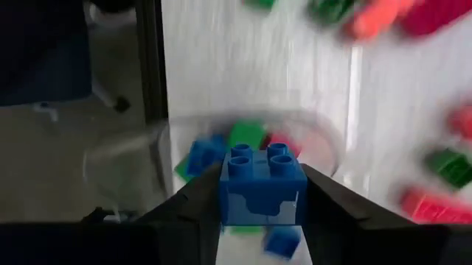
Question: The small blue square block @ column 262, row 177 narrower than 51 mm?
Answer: Yes

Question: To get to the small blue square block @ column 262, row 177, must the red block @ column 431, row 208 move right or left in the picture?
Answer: Left

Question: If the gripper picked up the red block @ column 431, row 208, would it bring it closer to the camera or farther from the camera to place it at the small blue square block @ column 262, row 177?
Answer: Closer

